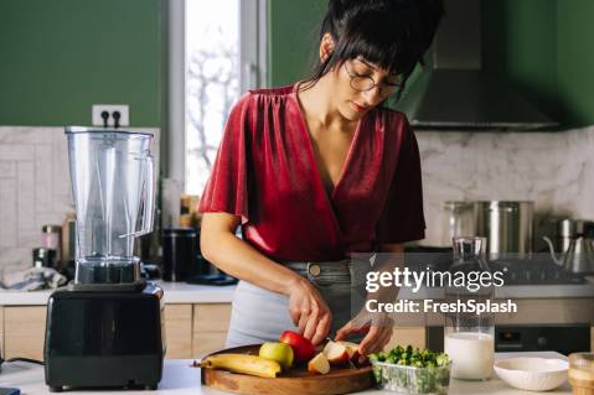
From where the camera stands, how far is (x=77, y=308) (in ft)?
4.32

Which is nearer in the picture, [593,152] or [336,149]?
[336,149]

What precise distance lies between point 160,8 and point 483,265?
7.74 ft

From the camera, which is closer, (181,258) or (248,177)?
(248,177)

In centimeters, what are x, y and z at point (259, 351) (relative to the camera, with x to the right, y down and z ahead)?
(-7, 31, 143)

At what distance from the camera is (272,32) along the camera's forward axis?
3.32m

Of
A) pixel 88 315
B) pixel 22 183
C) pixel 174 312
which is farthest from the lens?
pixel 22 183

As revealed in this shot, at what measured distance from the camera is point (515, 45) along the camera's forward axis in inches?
139

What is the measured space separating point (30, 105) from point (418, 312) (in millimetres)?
1926

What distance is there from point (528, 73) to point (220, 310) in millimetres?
1930

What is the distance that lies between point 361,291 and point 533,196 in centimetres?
205

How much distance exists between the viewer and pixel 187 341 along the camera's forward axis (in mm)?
2697

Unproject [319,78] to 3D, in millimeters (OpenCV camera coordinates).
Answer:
(51, -272, 1653)

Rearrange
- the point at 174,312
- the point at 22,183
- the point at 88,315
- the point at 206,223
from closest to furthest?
the point at 88,315, the point at 206,223, the point at 174,312, the point at 22,183

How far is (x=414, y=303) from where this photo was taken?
116 inches

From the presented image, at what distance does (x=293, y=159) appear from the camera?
1683 mm

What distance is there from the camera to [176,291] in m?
2.69

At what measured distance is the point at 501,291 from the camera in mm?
2847

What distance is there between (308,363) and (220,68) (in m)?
2.35

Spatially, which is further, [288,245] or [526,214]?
[526,214]

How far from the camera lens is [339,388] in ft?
4.31

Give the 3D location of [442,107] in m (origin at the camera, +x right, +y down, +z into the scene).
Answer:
(0.63, -0.40, 3.17)

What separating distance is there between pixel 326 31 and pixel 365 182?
1.20 feet
